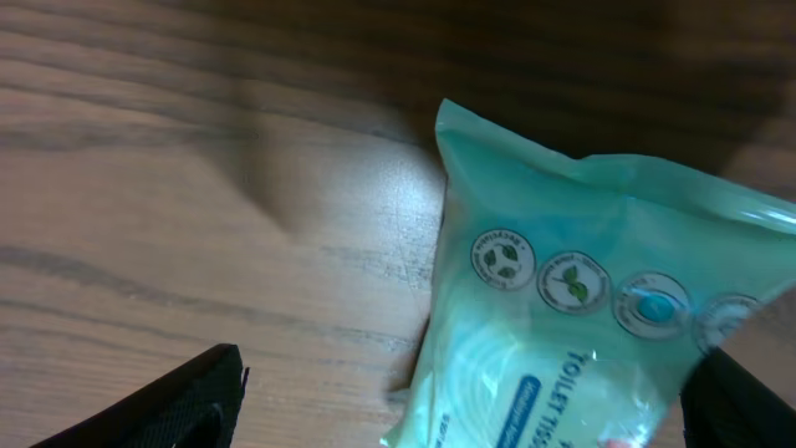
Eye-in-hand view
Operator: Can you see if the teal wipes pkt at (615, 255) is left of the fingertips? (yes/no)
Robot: no
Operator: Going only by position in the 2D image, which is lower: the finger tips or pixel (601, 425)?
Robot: In the 2D image, pixel (601, 425) appears lower than the finger tips.
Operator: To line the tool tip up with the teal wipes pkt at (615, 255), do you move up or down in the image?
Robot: Direction: up.
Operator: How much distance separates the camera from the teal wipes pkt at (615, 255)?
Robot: 3.2 inches or so.
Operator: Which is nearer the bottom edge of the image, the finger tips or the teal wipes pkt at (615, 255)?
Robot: The finger tips are nearer the bottom of the image than the teal wipes pkt at (615, 255).
